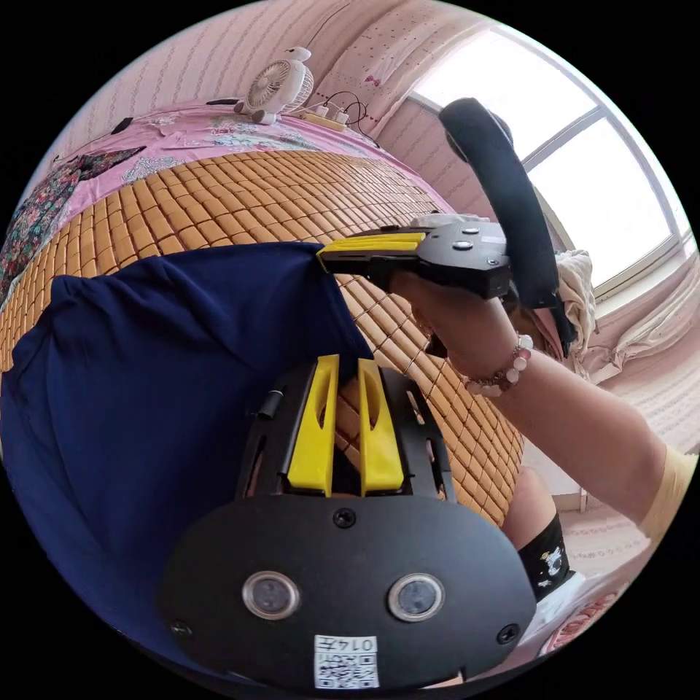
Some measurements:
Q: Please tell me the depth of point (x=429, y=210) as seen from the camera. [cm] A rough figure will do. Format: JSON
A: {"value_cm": 48}
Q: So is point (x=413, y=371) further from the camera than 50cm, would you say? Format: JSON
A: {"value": false}
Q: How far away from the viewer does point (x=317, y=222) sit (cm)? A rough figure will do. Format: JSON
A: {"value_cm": 24}
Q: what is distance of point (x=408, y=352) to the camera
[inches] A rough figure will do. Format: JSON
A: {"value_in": 9}
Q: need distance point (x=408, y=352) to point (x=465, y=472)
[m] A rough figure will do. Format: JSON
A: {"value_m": 0.17}
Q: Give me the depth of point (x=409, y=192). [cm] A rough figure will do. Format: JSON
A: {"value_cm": 48}
